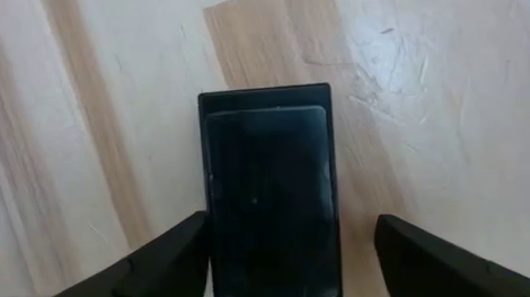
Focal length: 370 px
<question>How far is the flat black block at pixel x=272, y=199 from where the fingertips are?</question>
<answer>3.0 cm</answer>
